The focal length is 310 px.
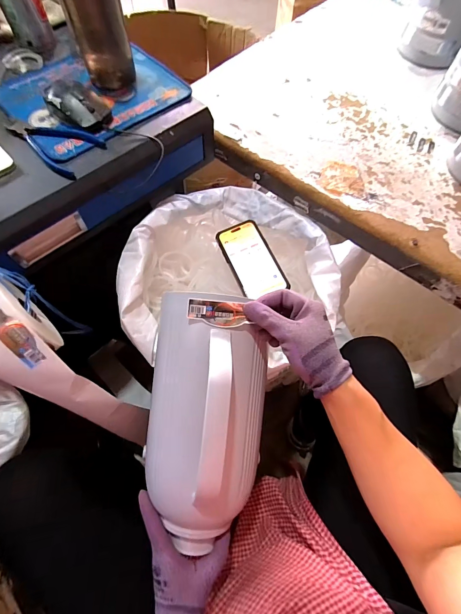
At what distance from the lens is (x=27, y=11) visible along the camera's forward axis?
486 mm

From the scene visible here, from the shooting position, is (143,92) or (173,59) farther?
(173,59)

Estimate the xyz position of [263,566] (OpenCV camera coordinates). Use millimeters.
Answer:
(45, 361, 425)

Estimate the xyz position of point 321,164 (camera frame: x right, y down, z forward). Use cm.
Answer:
(16.2, -25.6, 54.9)

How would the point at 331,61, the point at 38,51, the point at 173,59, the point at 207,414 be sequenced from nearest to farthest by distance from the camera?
the point at 207,414
the point at 38,51
the point at 331,61
the point at 173,59

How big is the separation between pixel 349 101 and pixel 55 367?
0.734 metres

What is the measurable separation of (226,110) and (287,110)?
0.122 metres

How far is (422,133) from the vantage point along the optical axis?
60.1 cm

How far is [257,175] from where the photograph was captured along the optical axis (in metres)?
0.581

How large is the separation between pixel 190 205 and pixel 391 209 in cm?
34.5

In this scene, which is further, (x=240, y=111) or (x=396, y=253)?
(x=240, y=111)

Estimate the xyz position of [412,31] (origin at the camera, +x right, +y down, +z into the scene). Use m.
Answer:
(0.411, -0.622, 0.691)

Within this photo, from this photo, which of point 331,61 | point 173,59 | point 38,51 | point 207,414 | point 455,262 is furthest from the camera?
point 173,59

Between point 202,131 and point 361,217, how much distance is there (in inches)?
11.75

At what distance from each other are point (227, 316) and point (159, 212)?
26.9 cm

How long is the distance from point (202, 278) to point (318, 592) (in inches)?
18.96

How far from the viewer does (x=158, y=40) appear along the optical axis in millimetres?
1129

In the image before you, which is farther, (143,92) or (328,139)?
(328,139)

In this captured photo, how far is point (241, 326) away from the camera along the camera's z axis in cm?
37.7

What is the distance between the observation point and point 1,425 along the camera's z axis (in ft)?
1.802

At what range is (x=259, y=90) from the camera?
2.100ft

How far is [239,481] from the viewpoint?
1.243 feet

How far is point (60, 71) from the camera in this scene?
513mm
